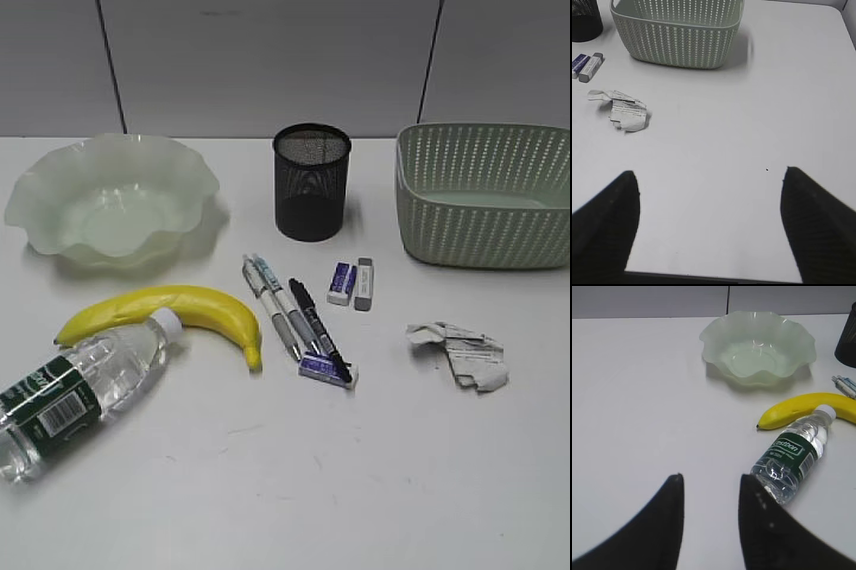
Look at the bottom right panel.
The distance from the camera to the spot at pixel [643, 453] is 43 cm.
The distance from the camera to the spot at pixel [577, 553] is 34 cm.
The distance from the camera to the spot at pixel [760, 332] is 61 cm.
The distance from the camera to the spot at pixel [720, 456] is 43 cm.
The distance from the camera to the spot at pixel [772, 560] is 7 cm.
